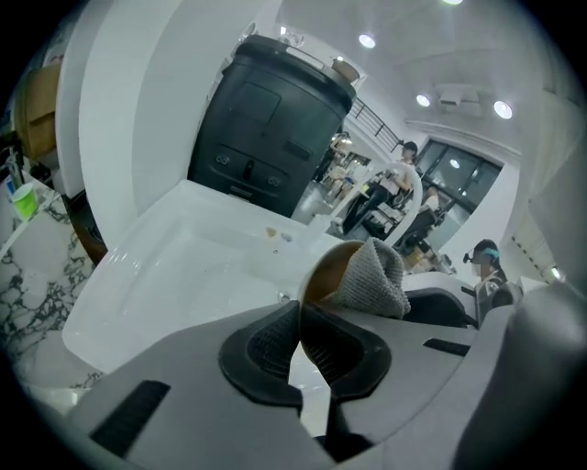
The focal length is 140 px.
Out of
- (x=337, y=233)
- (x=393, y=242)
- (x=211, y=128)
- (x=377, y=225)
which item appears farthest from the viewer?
(x=337, y=233)

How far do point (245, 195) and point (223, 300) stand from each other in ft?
1.535

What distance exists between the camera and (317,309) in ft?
0.307

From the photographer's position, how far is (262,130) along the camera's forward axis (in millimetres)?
445

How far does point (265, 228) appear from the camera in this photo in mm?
438

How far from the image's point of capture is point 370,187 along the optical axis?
1.743 m

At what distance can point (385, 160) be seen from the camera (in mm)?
4762

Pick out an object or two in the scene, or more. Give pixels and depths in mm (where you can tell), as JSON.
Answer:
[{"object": "round brown bowl", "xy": [328, 268]}, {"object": "white rectangular sink basin", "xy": [174, 275], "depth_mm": 220}]

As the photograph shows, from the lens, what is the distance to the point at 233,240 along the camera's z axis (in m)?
0.382

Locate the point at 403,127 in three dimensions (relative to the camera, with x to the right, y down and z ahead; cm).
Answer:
(423.8, -432.9, 392.4)

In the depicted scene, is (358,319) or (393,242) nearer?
(358,319)

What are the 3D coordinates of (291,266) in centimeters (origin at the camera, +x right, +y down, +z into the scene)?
(-1.9, 10.8, 47.7)

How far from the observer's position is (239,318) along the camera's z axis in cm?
7.7

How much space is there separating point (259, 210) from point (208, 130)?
394 mm

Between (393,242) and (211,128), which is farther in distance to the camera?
(211,128)

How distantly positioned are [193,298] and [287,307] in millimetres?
239

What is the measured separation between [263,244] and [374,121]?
615.1cm

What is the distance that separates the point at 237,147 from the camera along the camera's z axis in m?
0.471
